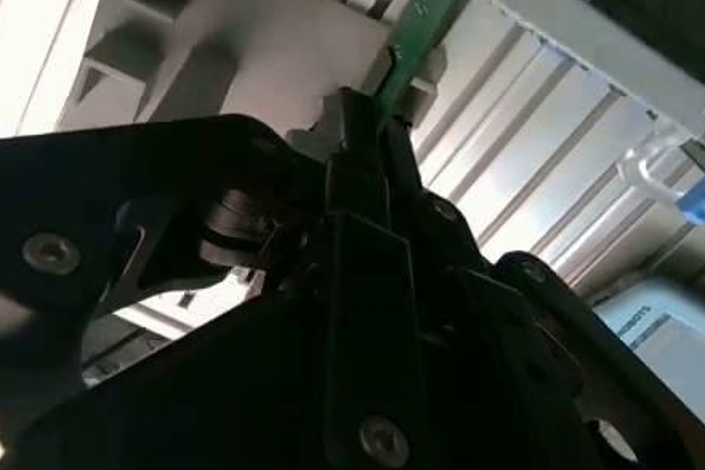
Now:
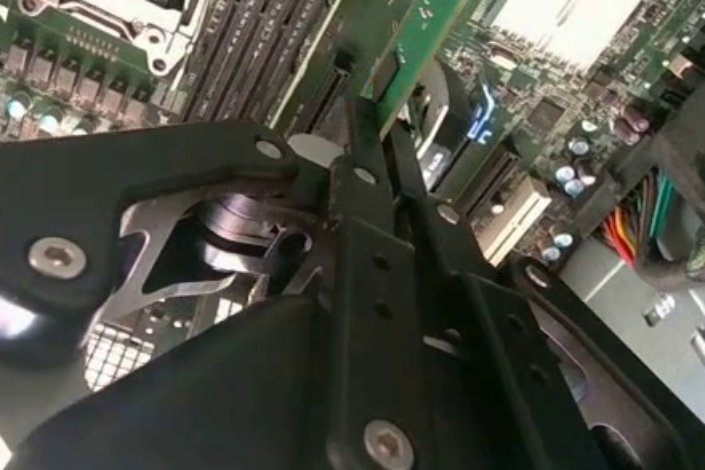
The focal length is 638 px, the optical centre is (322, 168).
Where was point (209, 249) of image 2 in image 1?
moved
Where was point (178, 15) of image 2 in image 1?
out of view
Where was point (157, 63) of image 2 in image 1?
out of view
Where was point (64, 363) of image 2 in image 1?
on the gripper
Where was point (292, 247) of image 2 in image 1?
moved
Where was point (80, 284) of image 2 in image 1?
on the gripper
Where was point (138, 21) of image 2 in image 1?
out of view
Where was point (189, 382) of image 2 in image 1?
on the gripper
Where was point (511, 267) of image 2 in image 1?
on the gripper
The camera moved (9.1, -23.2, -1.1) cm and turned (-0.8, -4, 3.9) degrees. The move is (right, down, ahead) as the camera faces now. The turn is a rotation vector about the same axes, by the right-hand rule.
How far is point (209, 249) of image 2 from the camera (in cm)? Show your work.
Match in image 1: it moved, so can't triangulate
Estimated depth: about 11.2 cm
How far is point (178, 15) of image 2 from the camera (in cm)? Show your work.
Match in image 1: out of view, so can't triangulate
Estimated depth: about 24.7 cm
